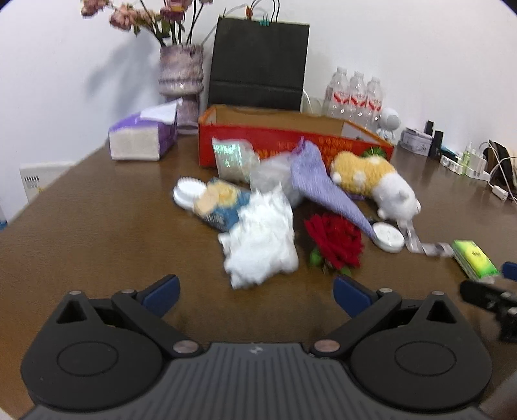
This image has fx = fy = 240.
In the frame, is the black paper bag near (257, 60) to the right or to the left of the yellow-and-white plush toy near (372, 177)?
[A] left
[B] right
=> A
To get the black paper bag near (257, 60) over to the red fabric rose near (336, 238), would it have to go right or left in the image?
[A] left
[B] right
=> B
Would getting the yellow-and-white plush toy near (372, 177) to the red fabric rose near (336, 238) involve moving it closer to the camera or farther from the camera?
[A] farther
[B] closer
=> B
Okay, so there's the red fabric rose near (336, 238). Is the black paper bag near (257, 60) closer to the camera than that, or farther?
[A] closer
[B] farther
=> B
